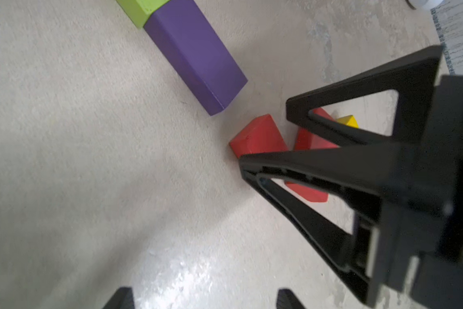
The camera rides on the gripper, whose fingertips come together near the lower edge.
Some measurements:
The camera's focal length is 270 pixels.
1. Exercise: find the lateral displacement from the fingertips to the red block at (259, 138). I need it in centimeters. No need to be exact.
About 3 cm right.
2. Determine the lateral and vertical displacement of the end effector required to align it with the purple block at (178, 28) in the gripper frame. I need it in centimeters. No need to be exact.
It's 2 cm left and 8 cm up.
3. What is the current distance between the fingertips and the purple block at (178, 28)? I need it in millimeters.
122 mm, roughly.
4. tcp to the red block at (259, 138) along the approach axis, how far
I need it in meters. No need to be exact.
Estimated 0.09 m.
